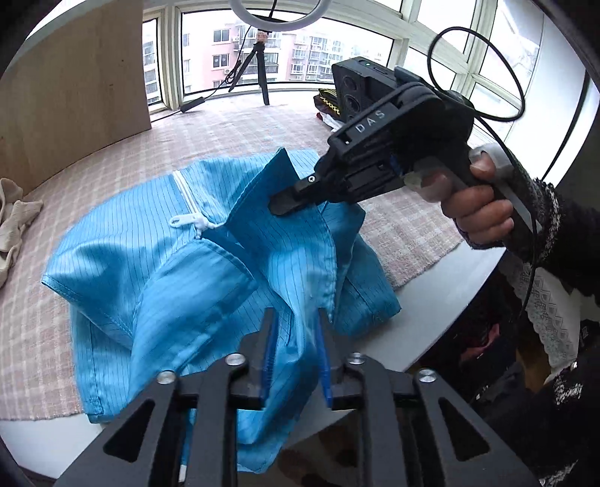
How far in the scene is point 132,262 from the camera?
15.2 centimetres

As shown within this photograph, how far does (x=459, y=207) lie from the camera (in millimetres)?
124

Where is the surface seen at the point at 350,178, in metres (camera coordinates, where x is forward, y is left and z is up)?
(0.132, -0.032, 0.046)

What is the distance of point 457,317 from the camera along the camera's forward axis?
0.227 meters

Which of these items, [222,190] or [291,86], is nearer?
[222,190]

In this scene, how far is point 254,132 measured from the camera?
0.408 metres

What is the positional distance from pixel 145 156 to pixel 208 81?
1.289 ft

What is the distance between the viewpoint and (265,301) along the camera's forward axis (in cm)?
15.9

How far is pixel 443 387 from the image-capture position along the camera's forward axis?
0.057 m

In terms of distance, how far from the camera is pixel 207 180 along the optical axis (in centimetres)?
21.8

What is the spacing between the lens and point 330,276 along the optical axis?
0.476 feet

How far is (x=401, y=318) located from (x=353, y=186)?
0.153m

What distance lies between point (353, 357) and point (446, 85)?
5.472 feet

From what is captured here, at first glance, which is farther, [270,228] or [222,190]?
[222,190]

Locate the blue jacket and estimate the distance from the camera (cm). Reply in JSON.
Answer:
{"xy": [158, 262], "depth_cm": 15.8}

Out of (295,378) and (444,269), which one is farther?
(444,269)

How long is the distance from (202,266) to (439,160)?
17.0cm

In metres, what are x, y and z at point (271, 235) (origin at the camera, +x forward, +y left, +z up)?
(0.159, 0.018, 0.013)
